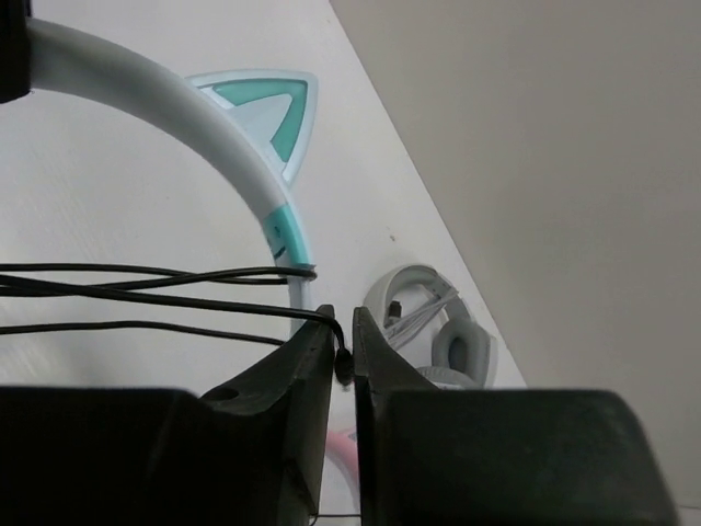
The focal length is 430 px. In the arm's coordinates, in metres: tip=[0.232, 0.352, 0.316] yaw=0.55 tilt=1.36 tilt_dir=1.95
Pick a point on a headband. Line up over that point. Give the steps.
Headband: at (219, 132)
Where the gripper would land: (130, 393)
Gap right in the image ≈ -0.052 m (as if seen from straight overhead; perspective puts the point's pixel right of the landing spot)
Gap up in the image ≈ 0.053 m
Image right, in the arm's axes = (cos(yaw), sin(yaw)) = (cos(0.55), sin(0.55)) = (0.853, 0.523)
Image up, in the arm's axes = (-sin(yaw), cos(yaw)) = (-0.523, 0.853)
Move = gap right × image right + gap up × image up = -0.052 × (0.853, 0.523) + 0.053 × (-0.523, 0.853) = (-0.072, 0.018) m
Goal = tip + move = (0.232, 0.352) + (-0.072, 0.018) = (0.160, 0.370) m
Length of the move = √((-0.072)² + 0.018²) = 0.074 m
Lined up to begin with (within 0.02 m)? 0.074 ≥ 0.02, so no
